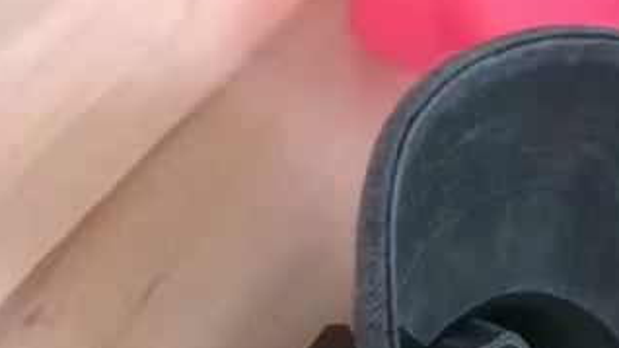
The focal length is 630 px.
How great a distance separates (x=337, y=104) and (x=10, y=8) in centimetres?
11.2

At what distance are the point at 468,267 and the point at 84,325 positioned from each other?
0.116 metres

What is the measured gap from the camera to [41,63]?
17.8 cm

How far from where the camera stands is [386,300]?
0.089 meters

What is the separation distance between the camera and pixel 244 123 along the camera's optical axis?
0.216 m

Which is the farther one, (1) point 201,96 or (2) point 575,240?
(1) point 201,96

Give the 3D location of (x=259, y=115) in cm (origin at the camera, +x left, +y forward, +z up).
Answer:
(1.7, 21.9, 1.9)

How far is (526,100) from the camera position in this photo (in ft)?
0.464

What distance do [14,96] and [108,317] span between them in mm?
71

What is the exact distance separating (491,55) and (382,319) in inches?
2.47

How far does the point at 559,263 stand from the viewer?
17.4cm

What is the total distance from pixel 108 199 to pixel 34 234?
24 millimetres

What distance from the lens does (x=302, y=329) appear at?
0.237 meters

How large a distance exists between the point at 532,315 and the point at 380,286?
3.99 inches

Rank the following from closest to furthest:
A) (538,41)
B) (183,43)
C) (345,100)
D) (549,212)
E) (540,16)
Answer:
(538,41), (549,212), (183,43), (345,100), (540,16)

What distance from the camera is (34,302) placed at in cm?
18.0

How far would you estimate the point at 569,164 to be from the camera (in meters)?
0.160

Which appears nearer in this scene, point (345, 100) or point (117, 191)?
point (117, 191)

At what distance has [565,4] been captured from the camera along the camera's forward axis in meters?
0.309

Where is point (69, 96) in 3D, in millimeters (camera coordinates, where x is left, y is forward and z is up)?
(68, 183, 22)

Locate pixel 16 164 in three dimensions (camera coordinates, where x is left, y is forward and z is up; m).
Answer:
(0.081, 0.176, 0.002)

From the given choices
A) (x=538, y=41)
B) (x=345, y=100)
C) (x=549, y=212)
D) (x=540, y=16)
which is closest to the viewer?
(x=538, y=41)

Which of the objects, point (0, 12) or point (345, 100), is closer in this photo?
point (0, 12)
